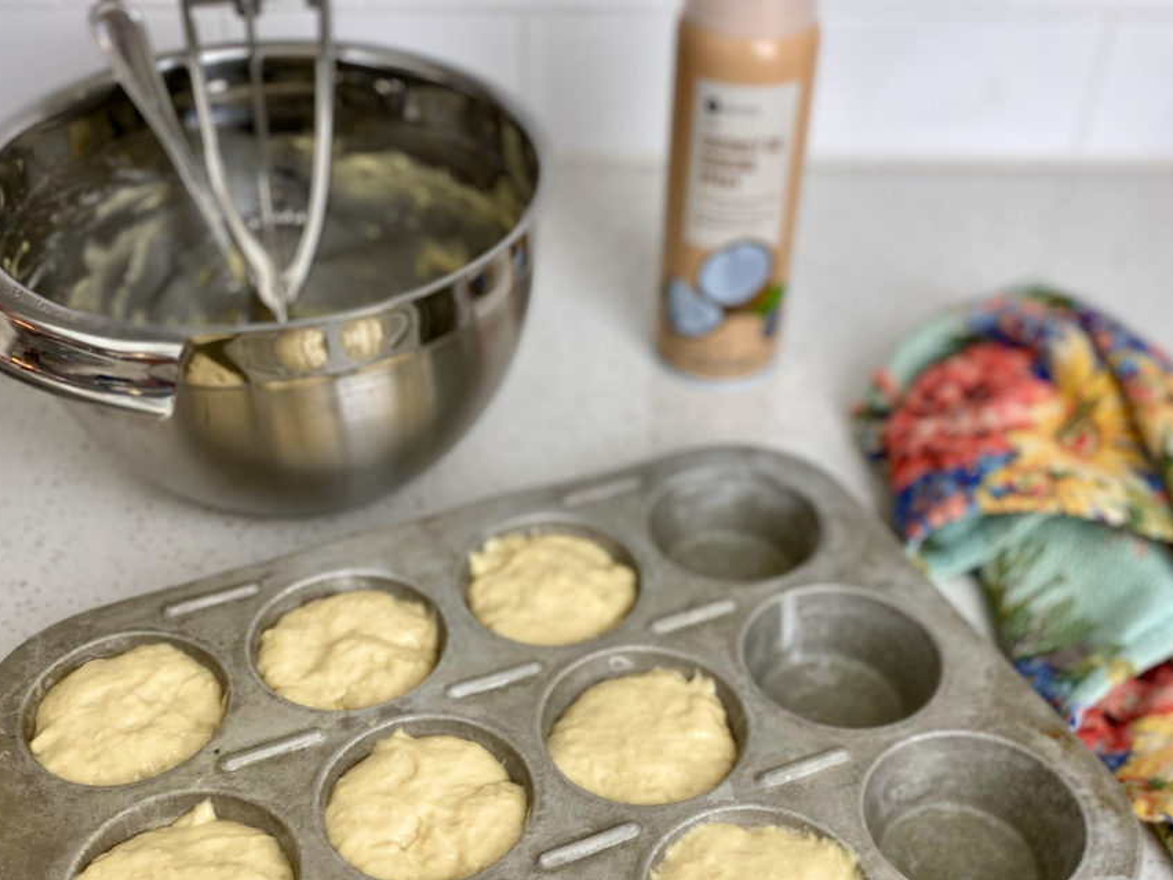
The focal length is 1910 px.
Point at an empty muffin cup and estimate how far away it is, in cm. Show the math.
Position in the image: (975, 818)
Endpoints: (867, 784), (1082, 855)
Apparent span = √((1082 − 867)² + (855 − 784)²) = 226 px
True span ≈ 7.7 cm
Depth = focal length × true span ÷ apparent span = 1910 × 7.7 ÷ 226 = 65.1 cm
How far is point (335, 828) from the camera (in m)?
0.612
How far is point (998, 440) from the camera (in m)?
0.742
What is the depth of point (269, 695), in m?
0.638
